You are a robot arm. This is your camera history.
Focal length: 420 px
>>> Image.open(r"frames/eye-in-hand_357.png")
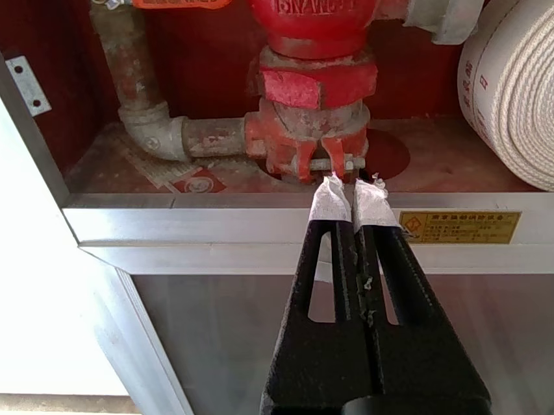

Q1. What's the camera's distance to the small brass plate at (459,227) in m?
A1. 0.309 metres

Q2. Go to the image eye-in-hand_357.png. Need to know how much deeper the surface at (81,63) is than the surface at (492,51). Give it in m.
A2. 0.136 metres

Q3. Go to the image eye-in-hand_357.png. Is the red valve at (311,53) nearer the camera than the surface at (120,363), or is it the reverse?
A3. the red valve at (311,53)

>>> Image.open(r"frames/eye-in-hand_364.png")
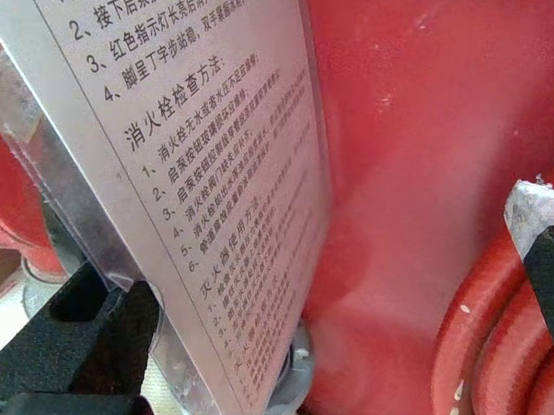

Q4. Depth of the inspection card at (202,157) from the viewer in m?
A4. 0.122 metres

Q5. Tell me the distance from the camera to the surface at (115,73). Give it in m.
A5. 0.093 metres

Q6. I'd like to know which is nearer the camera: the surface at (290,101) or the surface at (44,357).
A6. the surface at (44,357)

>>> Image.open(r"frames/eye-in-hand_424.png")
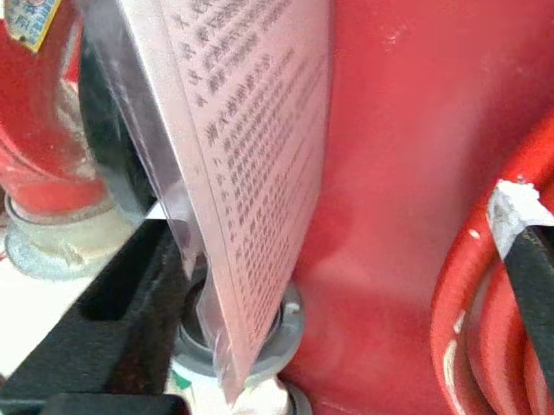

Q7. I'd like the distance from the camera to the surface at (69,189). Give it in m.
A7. 0.198 metres

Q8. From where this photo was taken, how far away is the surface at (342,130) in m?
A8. 0.227 metres

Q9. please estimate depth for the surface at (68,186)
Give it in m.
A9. 0.195 metres

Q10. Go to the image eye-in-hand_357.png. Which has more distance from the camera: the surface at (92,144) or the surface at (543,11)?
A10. the surface at (92,144)

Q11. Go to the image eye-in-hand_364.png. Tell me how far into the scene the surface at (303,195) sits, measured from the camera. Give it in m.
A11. 0.197 metres

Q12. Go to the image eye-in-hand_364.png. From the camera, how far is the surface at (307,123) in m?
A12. 0.190 metres

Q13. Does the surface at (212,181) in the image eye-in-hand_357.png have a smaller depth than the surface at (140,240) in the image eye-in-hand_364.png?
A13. no

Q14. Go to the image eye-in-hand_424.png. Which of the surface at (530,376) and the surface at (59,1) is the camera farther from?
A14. the surface at (530,376)

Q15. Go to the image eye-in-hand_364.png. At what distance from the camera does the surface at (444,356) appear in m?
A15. 0.181 metres

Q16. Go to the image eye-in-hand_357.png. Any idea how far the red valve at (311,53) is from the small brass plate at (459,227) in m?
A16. 0.169 metres

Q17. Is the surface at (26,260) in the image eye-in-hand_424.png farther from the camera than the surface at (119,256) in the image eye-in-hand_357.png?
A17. no

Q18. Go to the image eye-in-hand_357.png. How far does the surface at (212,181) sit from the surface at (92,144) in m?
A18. 0.145 metres

